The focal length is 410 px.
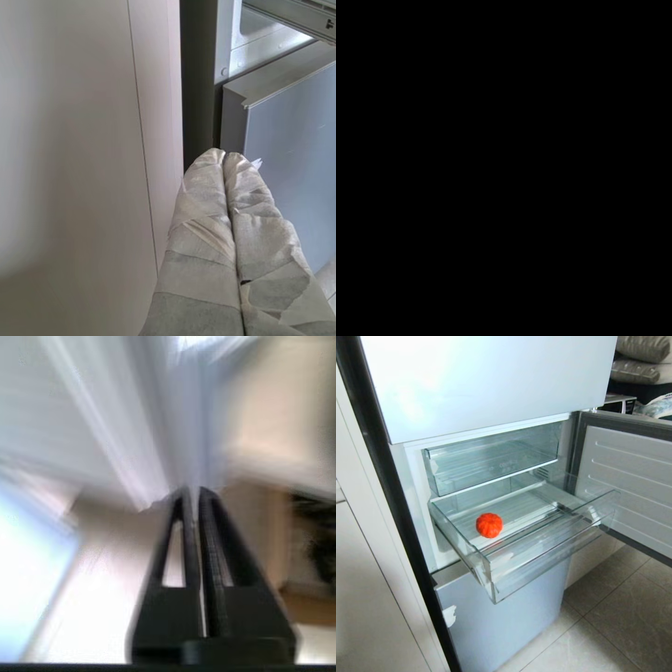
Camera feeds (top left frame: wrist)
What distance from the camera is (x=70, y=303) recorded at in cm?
62.1

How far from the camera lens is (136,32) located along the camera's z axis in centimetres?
44.4

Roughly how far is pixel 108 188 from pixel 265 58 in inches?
11.14

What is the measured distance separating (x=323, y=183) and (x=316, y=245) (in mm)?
261

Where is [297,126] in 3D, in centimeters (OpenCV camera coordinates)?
(19.1, -6.1, 60.3)

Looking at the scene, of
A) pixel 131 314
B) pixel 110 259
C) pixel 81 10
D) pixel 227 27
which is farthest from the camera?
pixel 131 314

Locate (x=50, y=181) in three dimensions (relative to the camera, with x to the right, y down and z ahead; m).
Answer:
(-0.133, 0.015, 0.470)

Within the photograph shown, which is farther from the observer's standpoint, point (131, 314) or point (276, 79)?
point (131, 314)

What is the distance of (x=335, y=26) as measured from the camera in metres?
0.45

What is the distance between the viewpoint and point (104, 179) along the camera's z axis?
1.729 ft

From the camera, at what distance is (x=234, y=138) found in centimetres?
55.0

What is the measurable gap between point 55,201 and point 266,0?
1.171 feet

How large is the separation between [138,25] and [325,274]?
103.6 cm

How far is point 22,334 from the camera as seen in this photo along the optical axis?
1.908 feet

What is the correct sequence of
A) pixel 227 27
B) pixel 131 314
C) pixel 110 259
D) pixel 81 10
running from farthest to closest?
pixel 131 314, pixel 110 259, pixel 227 27, pixel 81 10

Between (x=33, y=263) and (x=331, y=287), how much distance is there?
3.137ft

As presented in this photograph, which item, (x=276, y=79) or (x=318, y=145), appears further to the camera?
(x=318, y=145)

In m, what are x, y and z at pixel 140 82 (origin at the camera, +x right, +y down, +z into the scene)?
(-0.032, -0.099, 0.483)

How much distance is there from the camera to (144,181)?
0.59 metres

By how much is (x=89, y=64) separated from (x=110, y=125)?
0.276ft

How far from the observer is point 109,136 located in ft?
1.62

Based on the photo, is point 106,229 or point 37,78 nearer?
point 37,78

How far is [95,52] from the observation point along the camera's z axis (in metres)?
0.42
